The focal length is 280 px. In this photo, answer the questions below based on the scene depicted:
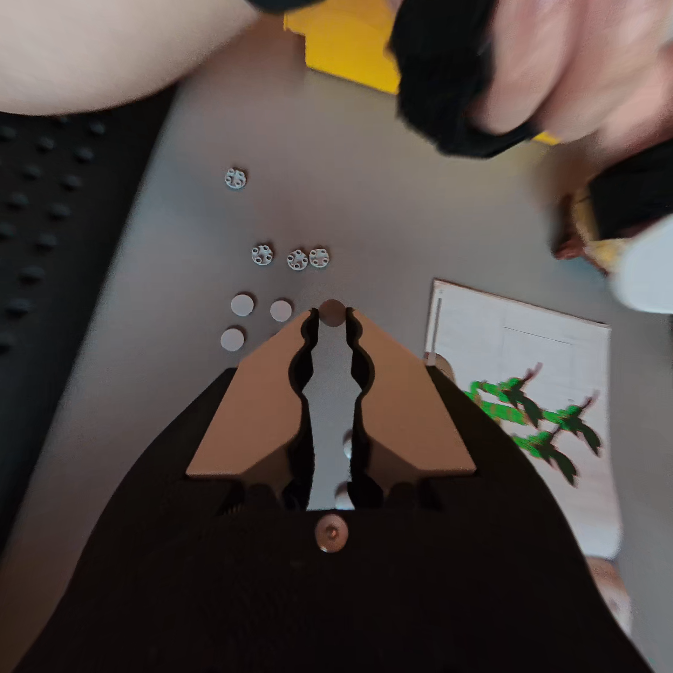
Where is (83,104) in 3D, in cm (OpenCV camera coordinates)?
(-13.7, -12.6, 15.3)

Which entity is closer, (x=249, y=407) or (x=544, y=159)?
(x=249, y=407)

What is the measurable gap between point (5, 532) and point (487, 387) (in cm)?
33.0

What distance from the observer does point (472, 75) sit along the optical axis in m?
0.062

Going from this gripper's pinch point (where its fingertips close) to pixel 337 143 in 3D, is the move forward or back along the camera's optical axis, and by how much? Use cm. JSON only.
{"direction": "forward", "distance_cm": 9.7}

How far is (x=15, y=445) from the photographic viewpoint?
0.523 ft

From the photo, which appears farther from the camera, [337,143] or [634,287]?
[337,143]

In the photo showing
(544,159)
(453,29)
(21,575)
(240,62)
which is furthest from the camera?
(544,159)

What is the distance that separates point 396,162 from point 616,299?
251mm

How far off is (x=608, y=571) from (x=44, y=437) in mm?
409

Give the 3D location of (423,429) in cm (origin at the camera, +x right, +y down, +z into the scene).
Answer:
(2.3, 2.4, 7.4)

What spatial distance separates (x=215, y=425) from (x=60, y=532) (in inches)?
7.34

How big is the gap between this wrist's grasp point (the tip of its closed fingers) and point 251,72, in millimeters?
247

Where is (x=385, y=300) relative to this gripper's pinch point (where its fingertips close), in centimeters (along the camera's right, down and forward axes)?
(4.2, -1.6, 7.9)

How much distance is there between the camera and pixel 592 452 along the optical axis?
0.782ft

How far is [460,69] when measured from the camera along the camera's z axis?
0.204 ft

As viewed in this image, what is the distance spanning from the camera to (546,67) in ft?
0.192

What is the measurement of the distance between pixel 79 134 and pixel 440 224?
0.276 meters

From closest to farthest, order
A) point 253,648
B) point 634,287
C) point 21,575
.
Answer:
point 253,648
point 634,287
point 21,575

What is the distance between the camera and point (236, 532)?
0.165 feet

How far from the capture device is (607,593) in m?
0.207

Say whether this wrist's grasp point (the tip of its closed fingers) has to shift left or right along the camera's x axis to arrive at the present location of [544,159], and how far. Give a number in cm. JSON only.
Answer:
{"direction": "right", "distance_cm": 21.5}

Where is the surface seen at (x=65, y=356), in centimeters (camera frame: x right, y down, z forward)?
(-17.0, 1.2, 17.7)

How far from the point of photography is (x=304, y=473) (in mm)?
197

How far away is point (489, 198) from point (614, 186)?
0.683 feet

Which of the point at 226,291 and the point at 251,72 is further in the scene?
the point at 251,72

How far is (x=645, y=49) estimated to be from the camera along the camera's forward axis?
53 mm
